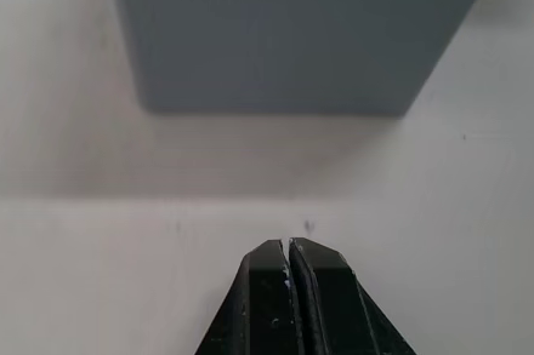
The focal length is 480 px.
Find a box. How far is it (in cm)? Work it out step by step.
Location: (302, 23)
Edge pixels: (121, 21), (461, 21)
Size in the image = 461 - 121 = 340 px
Real size ≈ 6.8 cm
Distance = focal length · real size / size in the image = 480 · 6.8 / 340 = 9.6 cm
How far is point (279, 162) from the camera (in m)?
0.116
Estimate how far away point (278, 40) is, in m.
0.099
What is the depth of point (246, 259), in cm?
8.8
